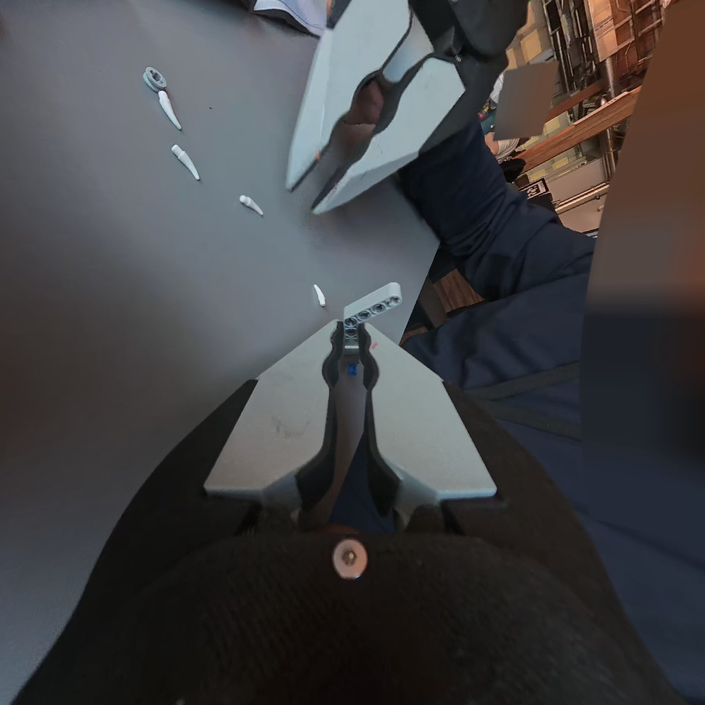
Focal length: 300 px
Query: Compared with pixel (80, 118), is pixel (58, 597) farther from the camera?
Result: No
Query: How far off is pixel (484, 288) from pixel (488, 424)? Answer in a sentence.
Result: Pixel (488, 424) and pixel (484, 288) sit about 43.7 cm from each other.
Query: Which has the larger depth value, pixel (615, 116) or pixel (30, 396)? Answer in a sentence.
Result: In this photo, of pixel (615, 116) and pixel (30, 396), the more distant one is pixel (615, 116).
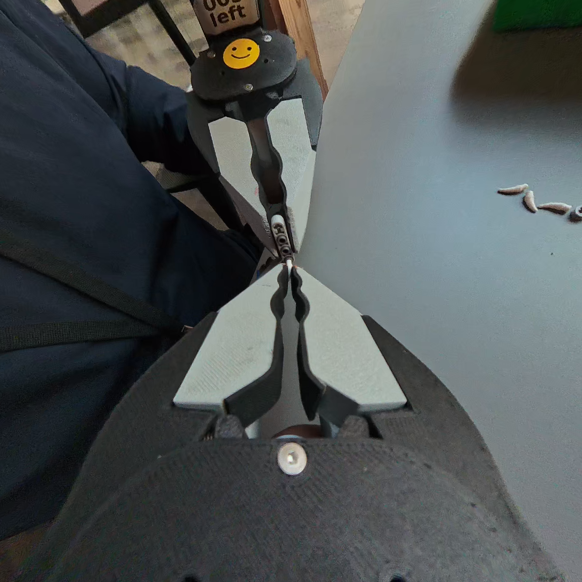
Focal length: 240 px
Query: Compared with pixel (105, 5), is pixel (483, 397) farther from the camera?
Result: No
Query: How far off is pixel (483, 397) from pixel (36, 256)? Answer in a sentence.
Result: Pixel (36, 256) and pixel (483, 397) sit about 28.9 cm from each other.
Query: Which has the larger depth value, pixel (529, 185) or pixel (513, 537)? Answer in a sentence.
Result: In this photo, of pixel (529, 185) and pixel (513, 537), the more distant one is pixel (529, 185).
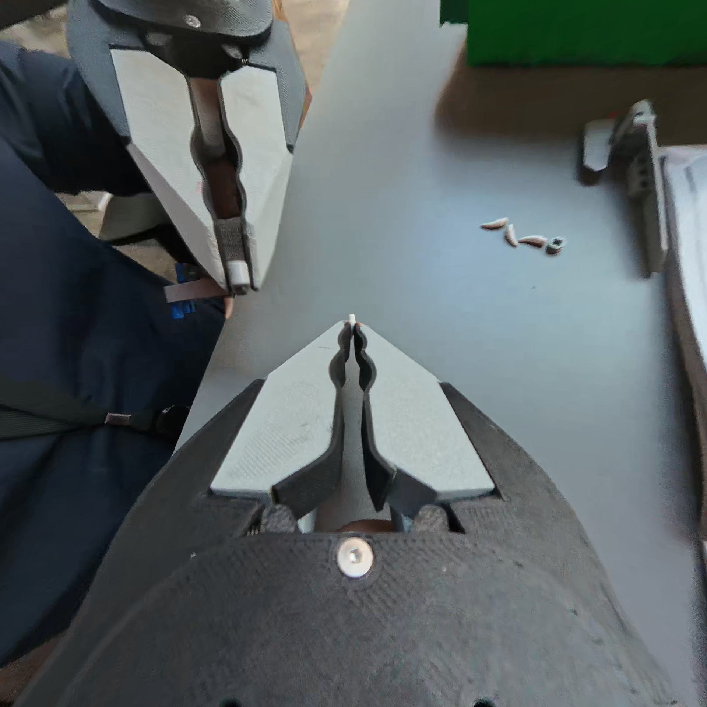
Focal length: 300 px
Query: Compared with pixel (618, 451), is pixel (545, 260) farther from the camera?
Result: Yes
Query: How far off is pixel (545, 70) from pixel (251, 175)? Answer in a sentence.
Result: Pixel (251, 175) and pixel (545, 70) sit about 22.5 cm from each other.
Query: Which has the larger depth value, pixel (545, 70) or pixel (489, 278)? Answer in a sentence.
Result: In this photo, of pixel (545, 70) and pixel (489, 278), the more distant one is pixel (545, 70).
